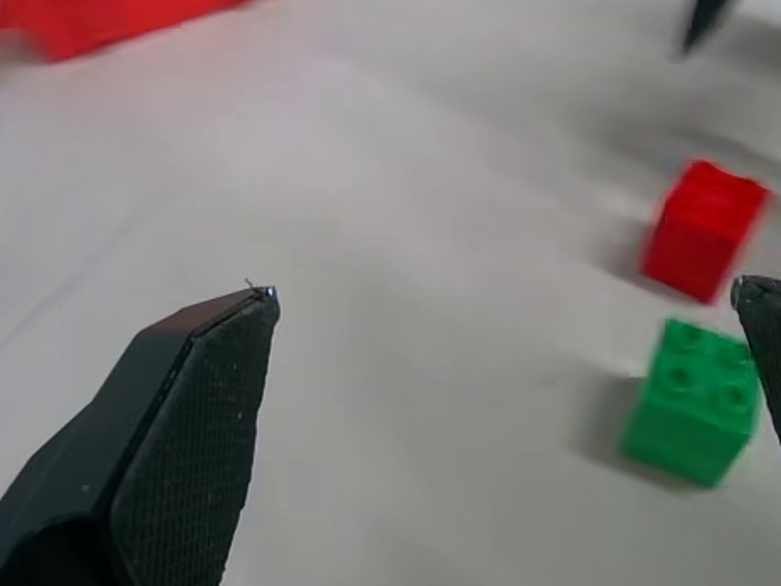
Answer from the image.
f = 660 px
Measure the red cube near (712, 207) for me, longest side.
45 mm
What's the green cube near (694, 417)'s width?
29 mm
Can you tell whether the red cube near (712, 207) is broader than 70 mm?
no
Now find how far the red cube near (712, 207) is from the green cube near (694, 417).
84 mm
